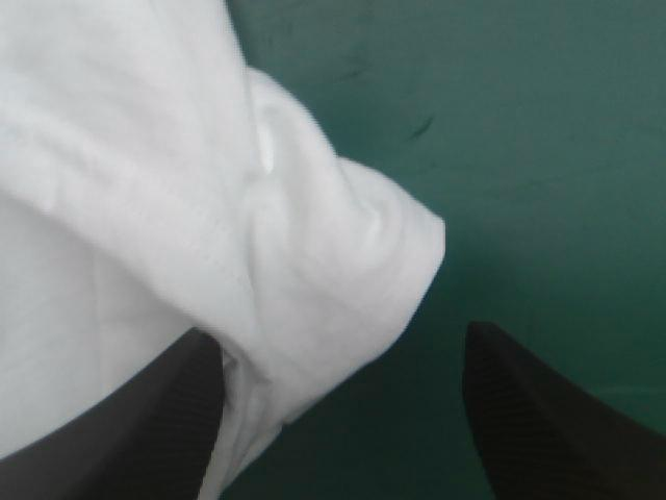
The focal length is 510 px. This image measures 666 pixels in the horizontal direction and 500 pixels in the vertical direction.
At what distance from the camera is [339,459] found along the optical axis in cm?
15.7

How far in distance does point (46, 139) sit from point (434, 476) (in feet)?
0.469

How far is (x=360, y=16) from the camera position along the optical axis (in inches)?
5.28

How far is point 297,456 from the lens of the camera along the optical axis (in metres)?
0.156

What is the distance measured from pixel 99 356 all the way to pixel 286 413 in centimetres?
5.3

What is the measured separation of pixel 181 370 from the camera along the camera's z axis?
96mm

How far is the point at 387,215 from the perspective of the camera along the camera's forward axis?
5.15 inches

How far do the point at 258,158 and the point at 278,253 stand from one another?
0.081 feet

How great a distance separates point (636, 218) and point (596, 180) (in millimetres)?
16

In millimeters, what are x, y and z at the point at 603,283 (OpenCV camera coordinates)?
(77, 17, 148)

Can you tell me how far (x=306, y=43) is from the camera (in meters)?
0.135

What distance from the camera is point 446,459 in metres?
0.157

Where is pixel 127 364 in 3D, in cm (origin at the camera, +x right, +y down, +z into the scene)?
(-5.5, 3.7, 13.9)

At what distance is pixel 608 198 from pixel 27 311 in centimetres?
16.0

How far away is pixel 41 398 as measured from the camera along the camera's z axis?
5.53 inches

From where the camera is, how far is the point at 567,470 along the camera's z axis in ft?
0.237

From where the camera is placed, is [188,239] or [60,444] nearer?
[60,444]

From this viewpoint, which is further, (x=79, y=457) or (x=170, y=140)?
(x=170, y=140)

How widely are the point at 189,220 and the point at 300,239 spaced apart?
0.089 ft

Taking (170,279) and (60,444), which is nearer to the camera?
(60,444)

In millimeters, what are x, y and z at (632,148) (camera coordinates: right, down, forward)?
(82, -21, 142)
